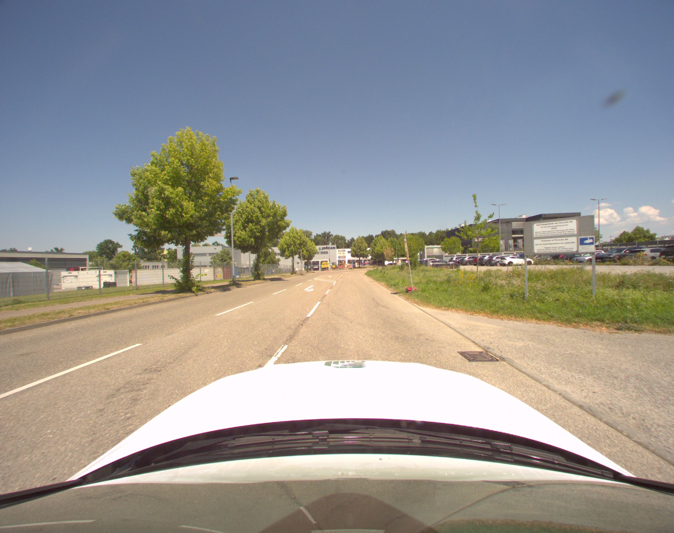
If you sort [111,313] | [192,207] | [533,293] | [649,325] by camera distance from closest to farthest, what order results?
[649,325] < [533,293] < [111,313] < [192,207]

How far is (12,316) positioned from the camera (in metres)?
8.15

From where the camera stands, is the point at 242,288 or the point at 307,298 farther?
the point at 242,288

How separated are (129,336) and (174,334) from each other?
37.1 inches

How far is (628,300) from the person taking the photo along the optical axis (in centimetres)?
594

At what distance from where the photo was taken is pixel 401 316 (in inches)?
287

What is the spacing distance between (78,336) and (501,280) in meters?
14.1

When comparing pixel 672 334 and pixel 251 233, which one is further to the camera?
pixel 251 233

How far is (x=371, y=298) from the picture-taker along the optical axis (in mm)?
11700

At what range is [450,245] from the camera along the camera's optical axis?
79.8 meters

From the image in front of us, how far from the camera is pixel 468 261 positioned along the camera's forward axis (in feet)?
149

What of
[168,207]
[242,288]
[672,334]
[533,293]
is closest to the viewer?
[672,334]

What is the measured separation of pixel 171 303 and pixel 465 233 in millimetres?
14597

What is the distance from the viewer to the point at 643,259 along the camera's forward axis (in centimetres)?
2220

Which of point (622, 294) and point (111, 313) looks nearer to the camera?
point (622, 294)

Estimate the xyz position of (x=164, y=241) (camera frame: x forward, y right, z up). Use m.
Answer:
(14.18, -9.95, 1.29)

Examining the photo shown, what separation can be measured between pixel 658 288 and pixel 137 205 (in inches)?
780

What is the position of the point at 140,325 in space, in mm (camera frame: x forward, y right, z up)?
(6699, -5344, -1581)

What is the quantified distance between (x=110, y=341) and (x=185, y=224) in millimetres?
9373

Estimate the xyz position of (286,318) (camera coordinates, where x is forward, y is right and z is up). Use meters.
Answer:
(7.29, -1.59, -1.53)

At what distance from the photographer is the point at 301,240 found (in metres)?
40.5

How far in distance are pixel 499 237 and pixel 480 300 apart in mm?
6353

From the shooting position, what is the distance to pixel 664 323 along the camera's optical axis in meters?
4.91
